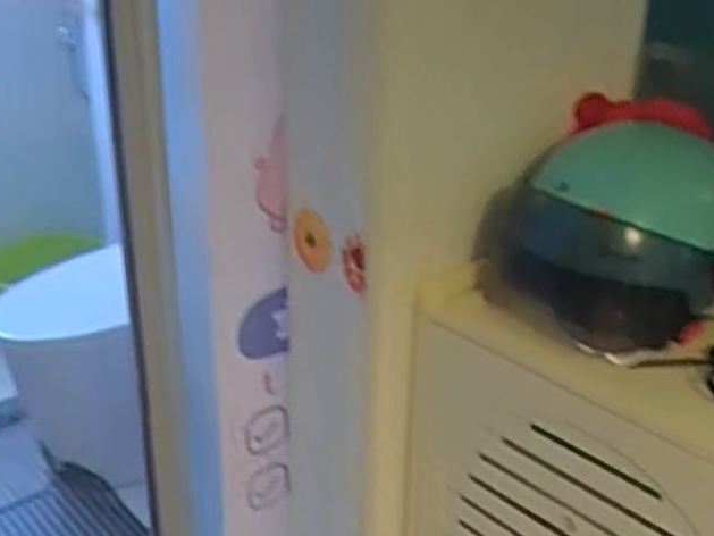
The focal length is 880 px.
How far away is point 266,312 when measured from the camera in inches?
35.80

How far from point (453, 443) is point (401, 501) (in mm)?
133

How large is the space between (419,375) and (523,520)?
169 mm

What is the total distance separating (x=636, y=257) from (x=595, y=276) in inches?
1.53

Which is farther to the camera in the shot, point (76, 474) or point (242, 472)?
point (76, 474)

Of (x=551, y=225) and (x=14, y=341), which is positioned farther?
(x=14, y=341)

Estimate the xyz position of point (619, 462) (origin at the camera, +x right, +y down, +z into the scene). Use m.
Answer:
(0.210, 0.156, 0.693)

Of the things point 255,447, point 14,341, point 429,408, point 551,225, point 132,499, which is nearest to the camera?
point 551,225

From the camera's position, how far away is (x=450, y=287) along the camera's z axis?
806mm

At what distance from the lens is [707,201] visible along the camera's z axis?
73.6 centimetres

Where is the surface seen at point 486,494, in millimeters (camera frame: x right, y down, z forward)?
(123, 215, 827)

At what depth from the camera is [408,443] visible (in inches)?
35.91

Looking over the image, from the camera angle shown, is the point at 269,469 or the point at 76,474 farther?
the point at 76,474

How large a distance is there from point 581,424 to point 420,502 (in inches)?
10.51

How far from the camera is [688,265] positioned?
29.52 inches

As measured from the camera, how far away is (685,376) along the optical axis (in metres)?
0.687

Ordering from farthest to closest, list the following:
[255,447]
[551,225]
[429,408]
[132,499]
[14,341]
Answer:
1. [132,499]
2. [14,341]
3. [255,447]
4. [429,408]
5. [551,225]

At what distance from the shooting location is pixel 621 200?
2.430 feet

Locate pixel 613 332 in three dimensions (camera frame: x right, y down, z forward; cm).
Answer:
(22.6, 5.7, 76.4)

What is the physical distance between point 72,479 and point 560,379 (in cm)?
169.1

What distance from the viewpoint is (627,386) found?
2.283ft

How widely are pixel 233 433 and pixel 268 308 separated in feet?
0.655

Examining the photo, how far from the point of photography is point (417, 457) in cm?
90.8
